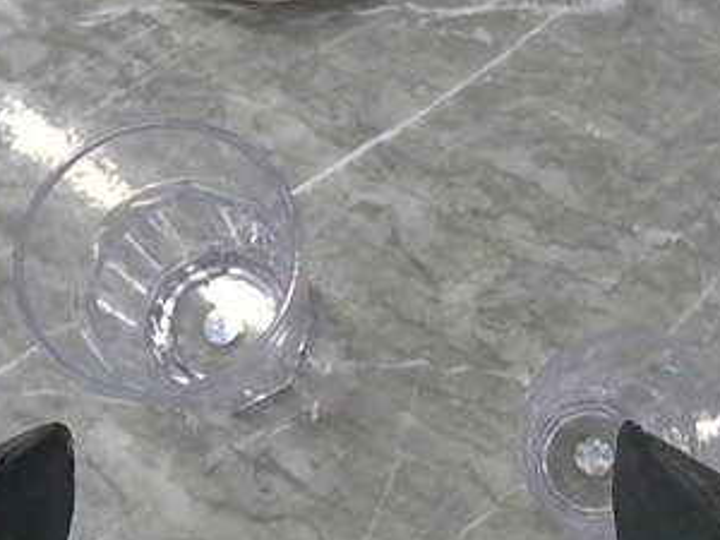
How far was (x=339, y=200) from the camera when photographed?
1.199 ft

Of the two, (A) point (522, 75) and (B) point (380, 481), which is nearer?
(B) point (380, 481)

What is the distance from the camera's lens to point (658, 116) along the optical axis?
366mm

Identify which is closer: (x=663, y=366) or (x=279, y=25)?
(x=663, y=366)

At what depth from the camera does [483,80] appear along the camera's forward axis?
1.232 ft

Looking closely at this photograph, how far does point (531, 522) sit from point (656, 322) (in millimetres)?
86

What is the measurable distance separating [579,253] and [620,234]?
0.017m

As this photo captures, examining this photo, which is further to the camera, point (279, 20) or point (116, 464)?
point (279, 20)

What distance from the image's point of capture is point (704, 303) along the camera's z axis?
0.344m

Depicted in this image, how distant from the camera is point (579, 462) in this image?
0.328m

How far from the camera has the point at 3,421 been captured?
350mm

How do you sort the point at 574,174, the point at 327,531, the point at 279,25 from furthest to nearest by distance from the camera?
the point at 279,25
the point at 574,174
the point at 327,531

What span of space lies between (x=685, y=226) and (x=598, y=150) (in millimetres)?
44

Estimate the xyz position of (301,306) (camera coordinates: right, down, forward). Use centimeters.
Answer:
(-2.2, 1.4, 35.3)

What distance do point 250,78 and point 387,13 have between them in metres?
0.061

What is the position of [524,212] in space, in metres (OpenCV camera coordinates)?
(0.062, -0.021, 0.359)

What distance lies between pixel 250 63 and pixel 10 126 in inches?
3.94

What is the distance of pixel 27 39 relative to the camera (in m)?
0.396

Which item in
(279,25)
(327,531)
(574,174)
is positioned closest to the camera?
(327,531)

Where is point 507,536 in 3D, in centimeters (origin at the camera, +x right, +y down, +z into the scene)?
(5.2, 9.3, 32.5)

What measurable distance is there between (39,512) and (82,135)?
0.271 m

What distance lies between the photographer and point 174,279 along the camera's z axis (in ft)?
1.172

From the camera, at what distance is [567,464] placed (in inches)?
12.93
